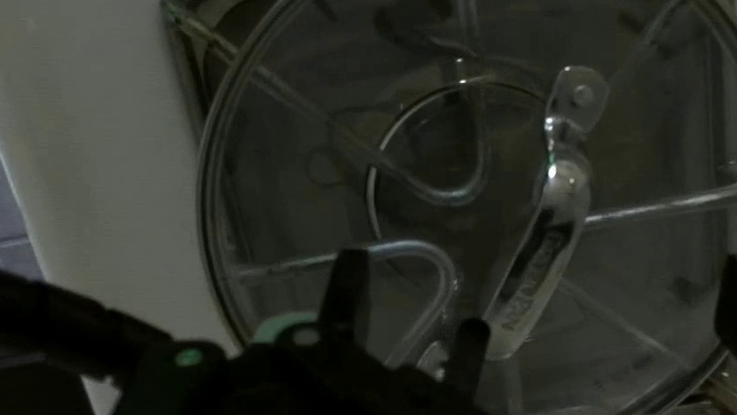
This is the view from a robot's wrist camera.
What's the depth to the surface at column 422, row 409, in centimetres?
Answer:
8.8
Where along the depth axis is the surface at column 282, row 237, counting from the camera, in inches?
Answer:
11.3
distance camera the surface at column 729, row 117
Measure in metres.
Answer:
0.257
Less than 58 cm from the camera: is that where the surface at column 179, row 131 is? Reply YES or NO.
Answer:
YES
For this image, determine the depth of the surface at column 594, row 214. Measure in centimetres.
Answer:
24.2
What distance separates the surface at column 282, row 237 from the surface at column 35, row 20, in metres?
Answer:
0.122
